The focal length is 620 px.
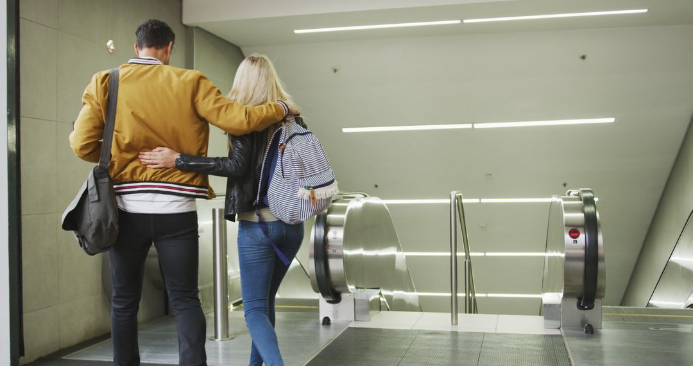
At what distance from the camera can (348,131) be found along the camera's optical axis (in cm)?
819

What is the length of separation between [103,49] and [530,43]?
445 cm

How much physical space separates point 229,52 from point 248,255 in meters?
4.94

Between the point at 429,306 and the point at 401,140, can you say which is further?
the point at 429,306

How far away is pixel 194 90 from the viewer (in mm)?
2490

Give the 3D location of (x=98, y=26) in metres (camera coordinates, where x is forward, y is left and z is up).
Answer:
(4.81, 1.93, 1.22)

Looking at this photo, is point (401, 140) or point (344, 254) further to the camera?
point (401, 140)

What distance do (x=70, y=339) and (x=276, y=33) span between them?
3.71 meters

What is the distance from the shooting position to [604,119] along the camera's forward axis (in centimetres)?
755

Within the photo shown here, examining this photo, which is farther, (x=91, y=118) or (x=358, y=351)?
(x=358, y=351)

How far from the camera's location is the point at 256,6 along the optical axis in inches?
234

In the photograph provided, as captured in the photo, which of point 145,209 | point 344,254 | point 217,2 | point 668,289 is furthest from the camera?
point 668,289

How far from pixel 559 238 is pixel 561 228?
21 cm

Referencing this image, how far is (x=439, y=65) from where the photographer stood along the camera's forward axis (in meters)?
7.16

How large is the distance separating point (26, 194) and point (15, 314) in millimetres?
1240

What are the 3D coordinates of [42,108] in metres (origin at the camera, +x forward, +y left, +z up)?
(4.16, 2.05, 0.50)

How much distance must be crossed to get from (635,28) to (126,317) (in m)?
6.07

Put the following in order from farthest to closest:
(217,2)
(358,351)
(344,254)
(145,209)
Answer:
(217,2) → (344,254) → (358,351) → (145,209)

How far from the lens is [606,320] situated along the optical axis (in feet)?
16.0

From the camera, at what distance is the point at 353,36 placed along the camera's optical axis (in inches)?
266

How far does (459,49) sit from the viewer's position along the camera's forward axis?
6949 mm

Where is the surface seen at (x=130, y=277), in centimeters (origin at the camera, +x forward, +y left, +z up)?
(251, 88, -38)

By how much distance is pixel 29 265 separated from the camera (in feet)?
13.2
